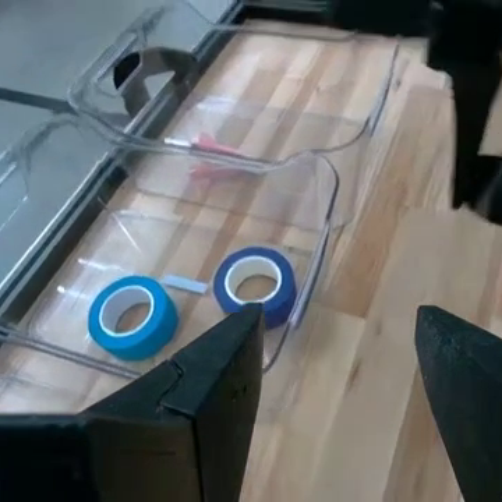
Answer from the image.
Which side of the fingers is the light blue tape roll at (135, 290) on, and how far over? Answer in meters. Roughly is fine. Format: JSON Count right as positive.
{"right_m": -0.14}
If the end effector travels 0.41 m straight along where it's pointed, does it stop short of the light blue tape roll at (135, 290)? Format: JSON
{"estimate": false}
